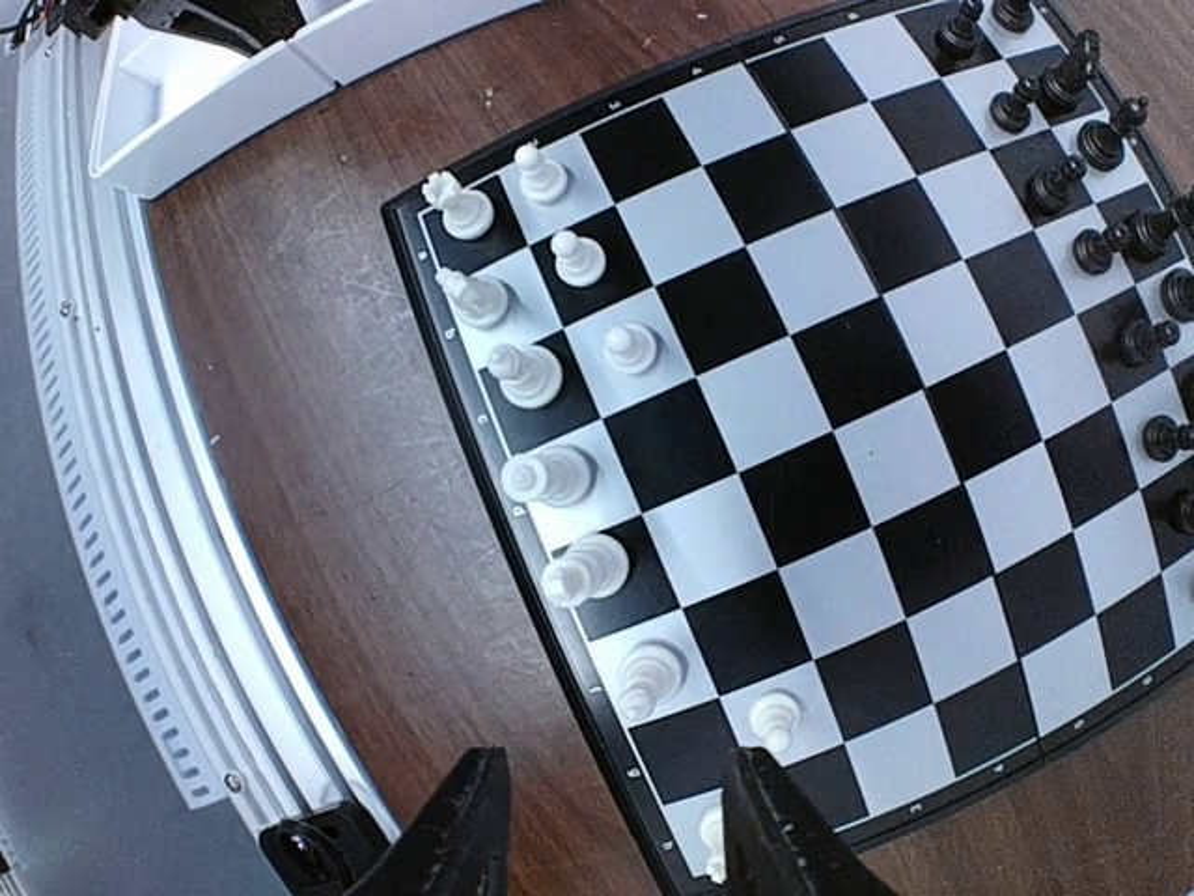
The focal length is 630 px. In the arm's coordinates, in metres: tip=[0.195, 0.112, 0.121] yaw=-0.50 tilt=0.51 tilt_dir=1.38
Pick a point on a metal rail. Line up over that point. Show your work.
Metal rail: at (112, 523)
Spot straight below the gripper: (668, 642)
Gap right in the image ≈ -0.279 m
Gap up in the image ≈ 0.029 m
Image right, in the arm's axes = (cos(yaw), sin(yaw)) = (cos(-0.50), sin(-0.50)) = (0.878, -0.479)
Image up, in the arm's axes = (-sin(yaw), cos(yaw)) = (0.479, 0.878)
Move = gap right × image right + gap up × image up = -0.279 × (0.878, -0.479) + 0.029 × (0.479, 0.878) = (-0.231, 0.159) m
New position = tip + move = (0.195, 0.112) + (-0.231, 0.159) = (-0.036, 0.271) m
Distance to move = √((-0.231)² + 0.159²) = 0.280 m
Lined up before the move (within 0.02 m)? 0.280 ≥ 0.02, so no
